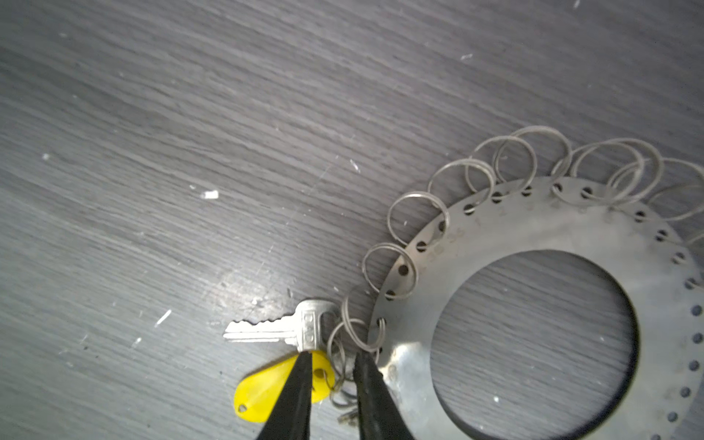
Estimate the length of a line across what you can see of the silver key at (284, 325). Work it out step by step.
Physical span ≈ 4.1 cm
Edges: (228, 325), (321, 325)
Span in pixels = 321 - 228 = 93 px
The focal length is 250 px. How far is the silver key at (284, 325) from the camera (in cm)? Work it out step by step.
Distance = focal length * physical span / span in pixels = 250 * 4.1 / 93 = 11.0 cm
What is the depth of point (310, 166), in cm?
10.1
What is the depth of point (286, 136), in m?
0.100
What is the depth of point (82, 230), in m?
0.107
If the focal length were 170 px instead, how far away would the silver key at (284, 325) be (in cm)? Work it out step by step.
Distance = focal length * physical span / span in pixels = 170 * 4.1 / 93 = 7.5 cm
